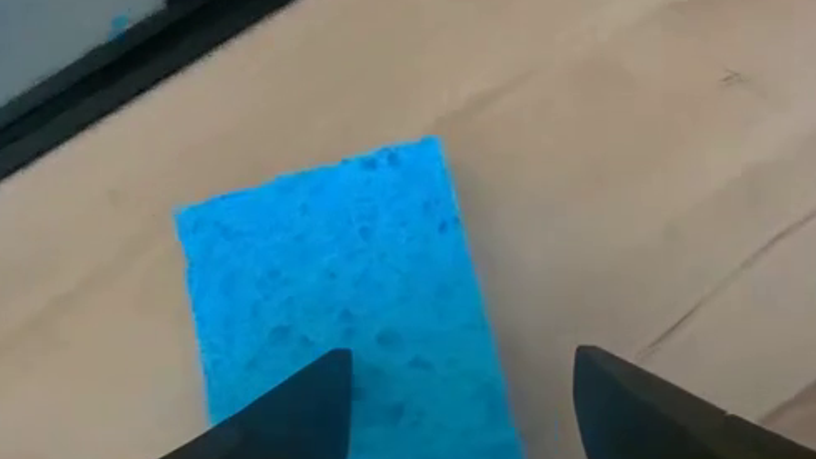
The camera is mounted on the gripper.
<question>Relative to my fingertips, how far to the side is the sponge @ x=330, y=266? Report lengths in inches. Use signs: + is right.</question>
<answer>-1.1</answer>
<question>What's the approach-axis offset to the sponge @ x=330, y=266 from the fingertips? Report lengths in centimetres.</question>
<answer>1.2</answer>
